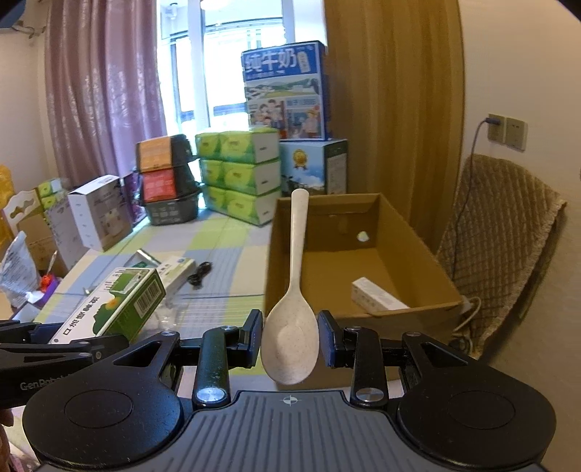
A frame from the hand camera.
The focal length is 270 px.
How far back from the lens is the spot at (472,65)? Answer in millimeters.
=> Around 606 millimeters.
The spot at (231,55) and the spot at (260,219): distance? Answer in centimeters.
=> Around 156.5 centimeters.
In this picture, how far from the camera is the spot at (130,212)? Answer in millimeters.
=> Around 750 millimeters.
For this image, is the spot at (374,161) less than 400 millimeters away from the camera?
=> No.
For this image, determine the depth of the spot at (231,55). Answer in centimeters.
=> Around 153.0 centimeters.
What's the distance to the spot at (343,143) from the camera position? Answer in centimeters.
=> Around 69.3 centimeters.
